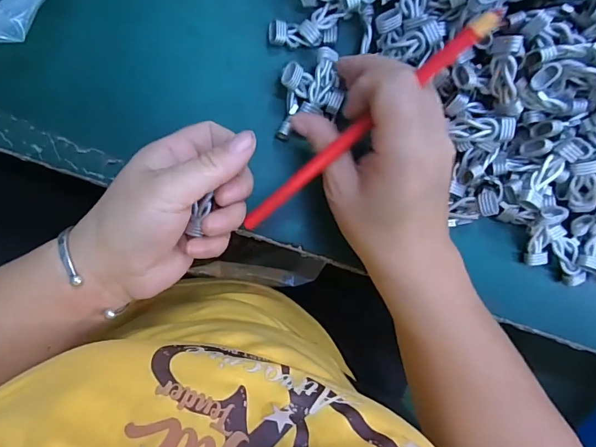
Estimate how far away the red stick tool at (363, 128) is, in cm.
23.4
